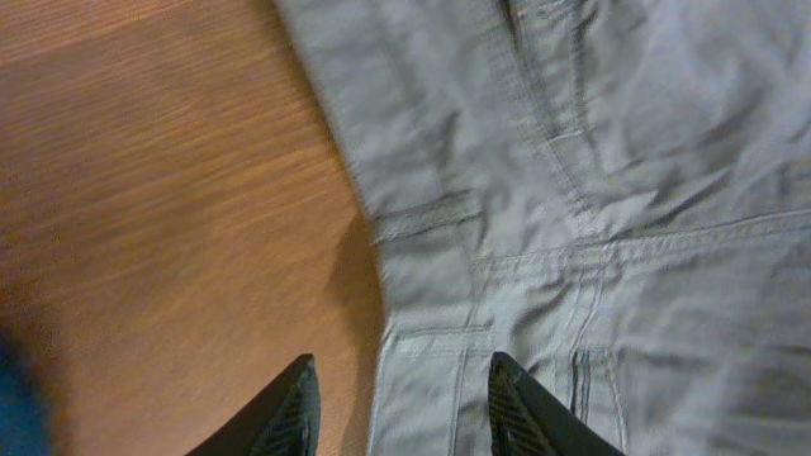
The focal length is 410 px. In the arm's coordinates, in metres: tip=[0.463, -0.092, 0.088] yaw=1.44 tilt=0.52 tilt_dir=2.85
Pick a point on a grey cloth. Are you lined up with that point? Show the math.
Grey cloth: pixel (573, 134)
Going straight down, the gripper lands at: (387, 313)
Gap right in the image ≈ 0.091 m
Gap up in the image ≈ 0.088 m
Image right, in the arm's axes = (cos(yaw), sin(yaw)) = (cos(1.44), sin(1.44)) = (0.130, 0.991)
Image up, in the arm's axes = (-sin(yaw), cos(yaw)) = (-0.991, 0.130)
Move = gap right * image right + gap up * image up = 0.091 * (0.130, 0.991) + 0.088 * (-0.991, 0.130) = (-0.075, 0.102) m
Goal = tip + move = (0.463, -0.092) + (-0.075, 0.102) = (0.388, 0.010) m
Length of the move = sqrt((-0.075)^2 + 0.102^2) = 0.127 m
Lined up (within 0.02 m)? 0.127 >= 0.02, so no
